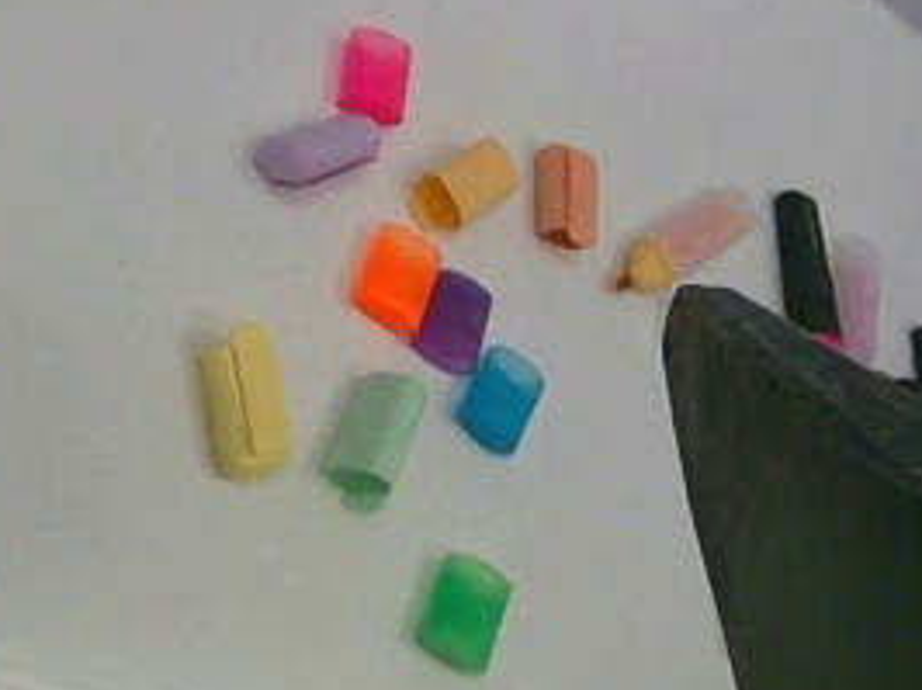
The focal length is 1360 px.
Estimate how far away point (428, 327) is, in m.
0.468
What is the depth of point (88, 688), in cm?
36.5
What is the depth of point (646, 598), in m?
0.498
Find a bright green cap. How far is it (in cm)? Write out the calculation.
Pixel: (466, 601)
Edges: (448, 659), (483, 561)
Size in pixels = sqrt((483 - 448)^2 + (659 - 561)^2) = 104 px
Physical size ≈ 3.3 cm
Depth = focal length * physical size / size in pixels = 1360 * 3.3 / 104 = 43.2 cm
